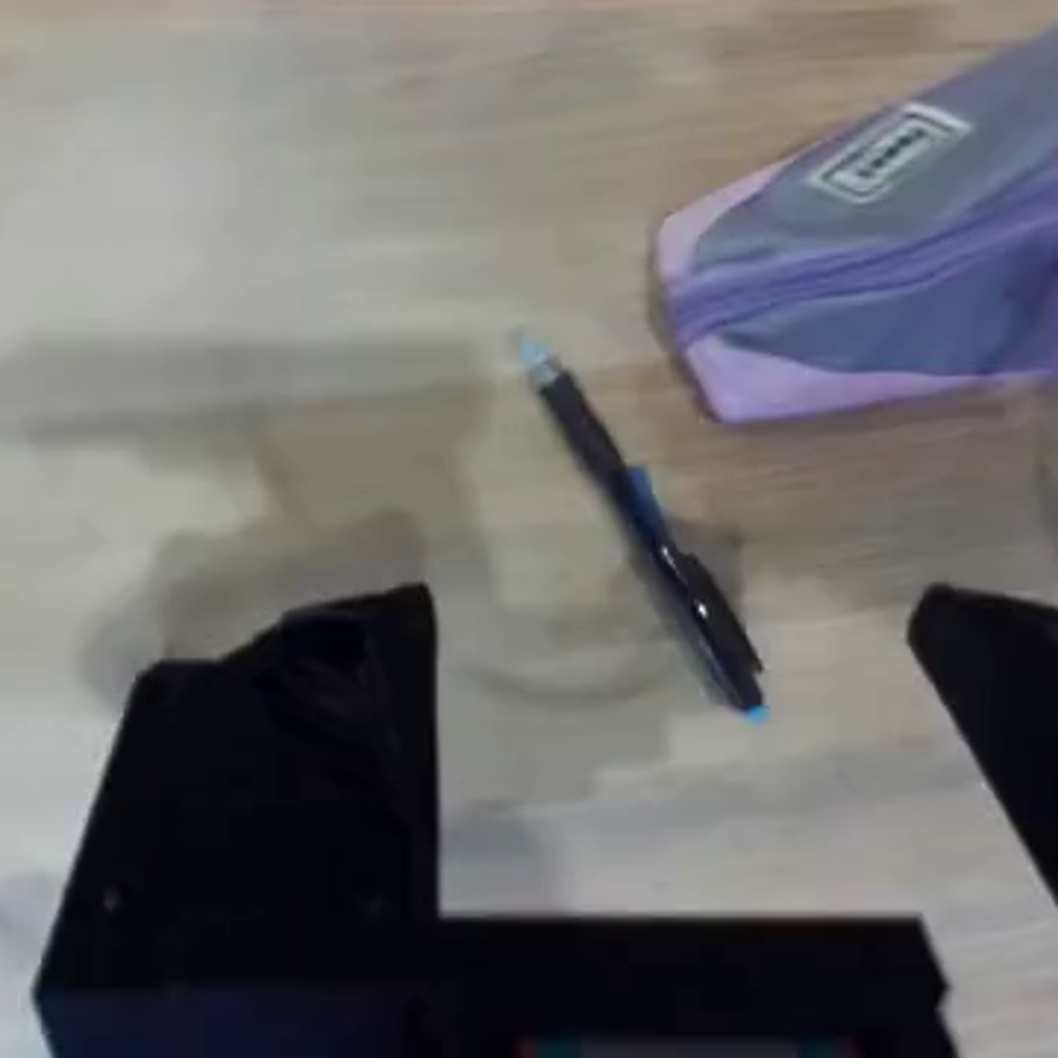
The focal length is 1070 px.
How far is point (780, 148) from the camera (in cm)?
35.0
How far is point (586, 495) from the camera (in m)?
0.345
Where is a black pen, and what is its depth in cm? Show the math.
Location: (692, 592)
Opposite edges: (534, 338), (762, 709)
Size in pixels = √((762 - 534)² + (709 - 338)²) = 435 px
Actual size ≈ 14.2 cm
Depth = focal length × actual size / size in pixels = 1070 × 14.2 / 435 = 34.9 cm
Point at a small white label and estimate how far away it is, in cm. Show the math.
Location: (915, 136)
Opposite edges: (832, 195), (946, 112)
Size in pixels = √((946 - 832)² + (195 - 112)²) = 141 px
Actual size ≈ 4.1 cm
Depth = focal length × actual size / size in pixels = 1070 × 4.1 / 141 = 31.1 cm
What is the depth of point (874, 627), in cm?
36.7
